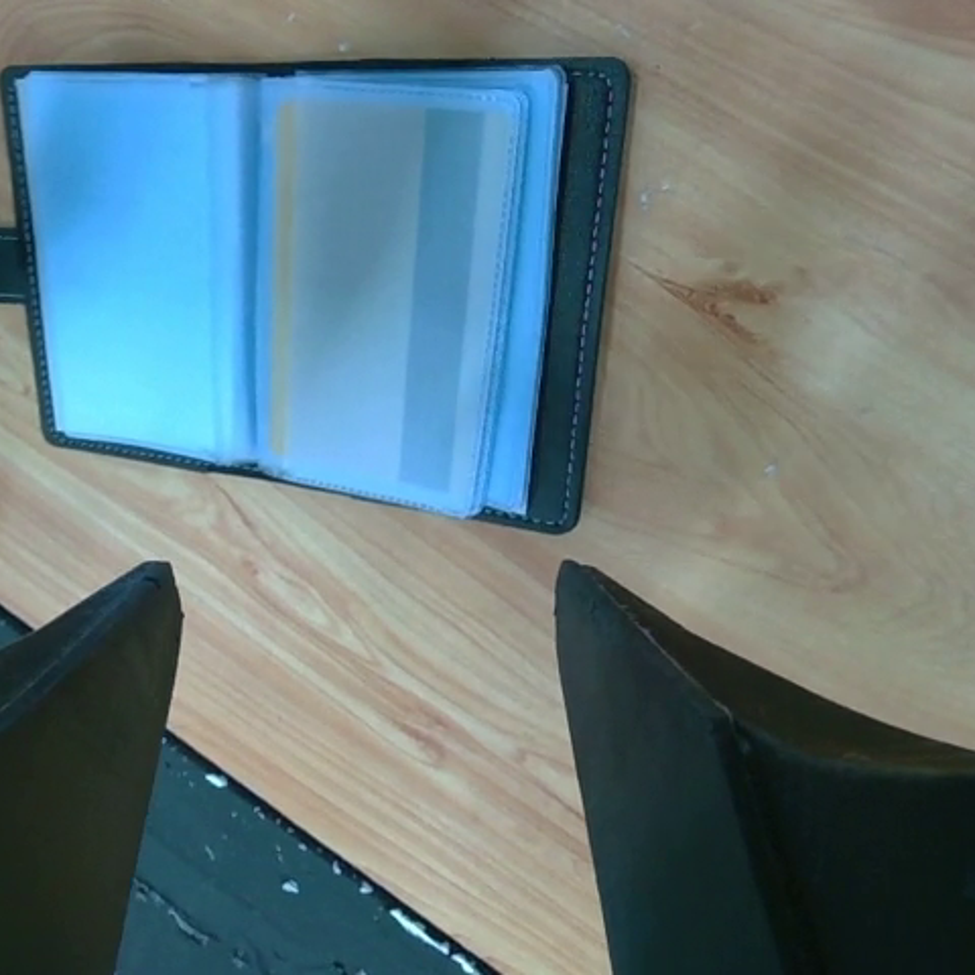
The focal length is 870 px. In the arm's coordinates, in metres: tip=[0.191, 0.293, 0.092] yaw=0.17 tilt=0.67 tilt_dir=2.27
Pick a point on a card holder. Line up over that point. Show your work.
Card holder: pixel (401, 431)
Going straight down, the gripper lands at: (448, 477)
Offset right in the image ≈ -0.011 m
Offset up in the image ≈ 0.010 m
Image right, in the arm's axes = (cos(yaw), sin(yaw)) = (cos(0.17), sin(0.17)) = (0.986, 0.169)
Image up, in the arm's axes = (-sin(yaw), cos(yaw)) = (-0.169, 0.986)
Move = offset right × image right + offset up × image up = -0.011 × (0.986, 0.169) + 0.010 × (-0.169, 0.986) = (-0.013, 0.008) m
Target = tip + move = (0.191, 0.293) + (-0.013, 0.008) = (0.178, 0.301) m
Distance to move = √((-0.013)² + 0.008²) = 0.015 m
Lined up before moving (within 0.02 m)? 0.015 < 0.02, so yes
